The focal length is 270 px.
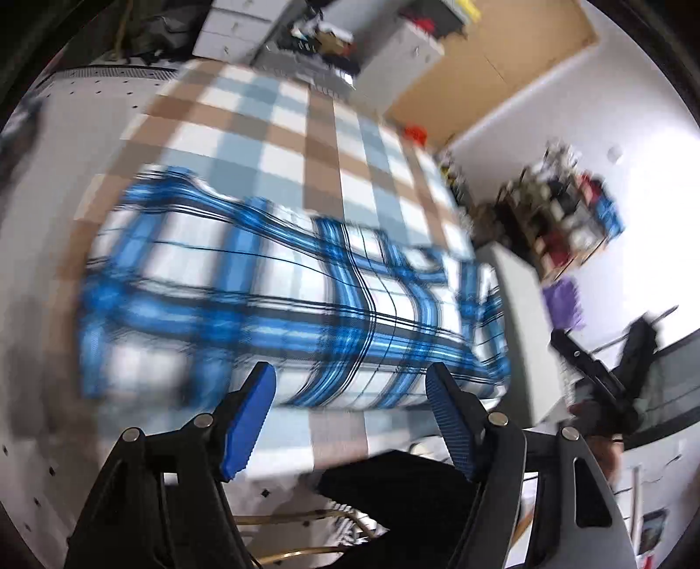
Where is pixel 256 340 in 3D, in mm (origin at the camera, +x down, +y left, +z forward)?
(27, 56, 159)

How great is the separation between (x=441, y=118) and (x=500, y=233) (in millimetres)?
1012

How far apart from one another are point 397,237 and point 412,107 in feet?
5.873

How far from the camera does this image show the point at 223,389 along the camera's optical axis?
5.90 inches

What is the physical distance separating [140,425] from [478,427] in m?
0.188

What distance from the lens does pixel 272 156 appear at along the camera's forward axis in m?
0.279

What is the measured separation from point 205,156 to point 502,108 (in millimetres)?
2226

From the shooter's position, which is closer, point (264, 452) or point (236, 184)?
point (264, 452)

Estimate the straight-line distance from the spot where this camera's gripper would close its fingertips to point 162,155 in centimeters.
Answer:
26.8

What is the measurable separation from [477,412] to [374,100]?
1501 mm

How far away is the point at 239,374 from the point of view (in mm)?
155

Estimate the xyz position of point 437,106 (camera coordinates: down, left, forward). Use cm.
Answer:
(-138.5, -66.0, 152.1)

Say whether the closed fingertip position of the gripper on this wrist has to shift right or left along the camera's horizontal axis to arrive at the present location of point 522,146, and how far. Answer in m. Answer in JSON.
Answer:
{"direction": "right", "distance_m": 1.229}

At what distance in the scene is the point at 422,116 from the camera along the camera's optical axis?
162.1cm

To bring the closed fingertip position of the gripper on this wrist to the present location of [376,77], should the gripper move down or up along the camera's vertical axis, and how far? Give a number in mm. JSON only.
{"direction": "up", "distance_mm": 1114}

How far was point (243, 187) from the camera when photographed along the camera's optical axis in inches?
9.67

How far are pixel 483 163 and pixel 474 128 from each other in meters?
0.351

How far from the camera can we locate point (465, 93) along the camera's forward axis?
4.524ft

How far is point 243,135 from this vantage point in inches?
10.38

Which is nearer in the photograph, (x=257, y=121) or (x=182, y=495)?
(x=182, y=495)

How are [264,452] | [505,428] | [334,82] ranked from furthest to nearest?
1. [334,82]
2. [264,452]
3. [505,428]

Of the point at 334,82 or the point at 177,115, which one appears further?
the point at 334,82

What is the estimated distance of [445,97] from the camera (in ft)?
4.715

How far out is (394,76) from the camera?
994 mm

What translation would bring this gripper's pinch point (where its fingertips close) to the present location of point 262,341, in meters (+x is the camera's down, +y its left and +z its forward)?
(-0.007, 0.053, 0.030)

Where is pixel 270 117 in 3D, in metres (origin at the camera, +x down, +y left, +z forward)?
(-0.241, 0.103, 0.295)

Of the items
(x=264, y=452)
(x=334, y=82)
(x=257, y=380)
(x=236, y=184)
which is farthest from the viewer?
(x=334, y=82)
